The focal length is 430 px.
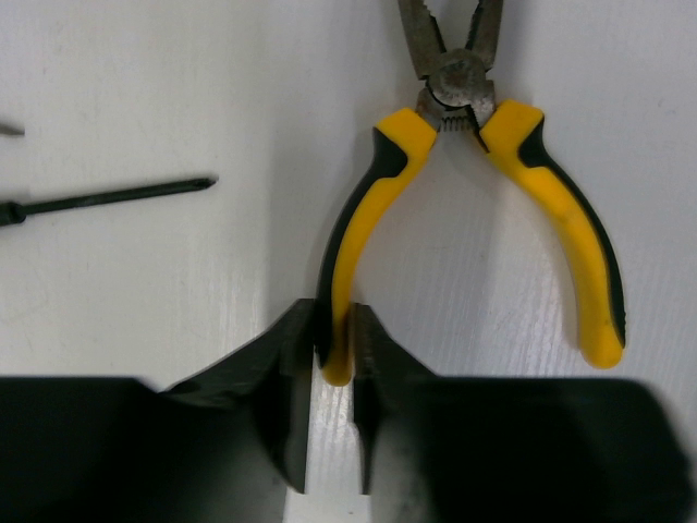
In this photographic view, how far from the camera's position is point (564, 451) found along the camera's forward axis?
3.0cm

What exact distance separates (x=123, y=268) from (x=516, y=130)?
0.139m

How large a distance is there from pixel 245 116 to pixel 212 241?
44 mm

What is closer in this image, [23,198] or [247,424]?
[247,424]

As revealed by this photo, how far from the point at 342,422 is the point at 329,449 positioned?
0.51 inches

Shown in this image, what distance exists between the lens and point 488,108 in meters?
0.121

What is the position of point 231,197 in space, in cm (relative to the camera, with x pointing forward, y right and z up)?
(14.7, -4.0, 2.3)

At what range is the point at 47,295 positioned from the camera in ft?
0.521

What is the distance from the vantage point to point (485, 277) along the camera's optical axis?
146mm

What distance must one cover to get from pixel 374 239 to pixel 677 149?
0.100 metres

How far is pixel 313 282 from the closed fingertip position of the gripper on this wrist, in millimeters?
12

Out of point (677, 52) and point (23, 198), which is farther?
point (23, 198)

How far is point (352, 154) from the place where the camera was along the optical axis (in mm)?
141

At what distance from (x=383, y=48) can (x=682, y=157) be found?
101 mm

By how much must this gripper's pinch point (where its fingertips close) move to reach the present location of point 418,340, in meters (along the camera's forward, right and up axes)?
(0.003, 0.031, -0.010)

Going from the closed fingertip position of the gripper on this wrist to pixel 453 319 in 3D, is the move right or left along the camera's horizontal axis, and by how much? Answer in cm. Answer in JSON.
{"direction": "right", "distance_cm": 4.3}

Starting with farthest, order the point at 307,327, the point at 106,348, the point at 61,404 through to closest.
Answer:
the point at 106,348 → the point at 307,327 → the point at 61,404

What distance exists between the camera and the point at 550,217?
0.423ft

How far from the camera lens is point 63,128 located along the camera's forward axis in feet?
0.478

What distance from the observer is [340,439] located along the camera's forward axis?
162 millimetres

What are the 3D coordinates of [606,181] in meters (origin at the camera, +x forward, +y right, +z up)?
(0.137, 0.083, 0.027)

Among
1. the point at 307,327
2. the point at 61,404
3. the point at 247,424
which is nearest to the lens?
the point at 61,404

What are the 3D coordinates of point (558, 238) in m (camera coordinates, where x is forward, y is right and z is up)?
(0.141, 0.070, 0.009)

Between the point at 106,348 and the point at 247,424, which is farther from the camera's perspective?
the point at 106,348

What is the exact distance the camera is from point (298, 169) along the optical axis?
0.470ft

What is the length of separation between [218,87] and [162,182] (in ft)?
0.123

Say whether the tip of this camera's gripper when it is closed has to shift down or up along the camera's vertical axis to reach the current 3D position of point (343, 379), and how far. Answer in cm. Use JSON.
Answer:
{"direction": "down", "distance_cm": 2.2}
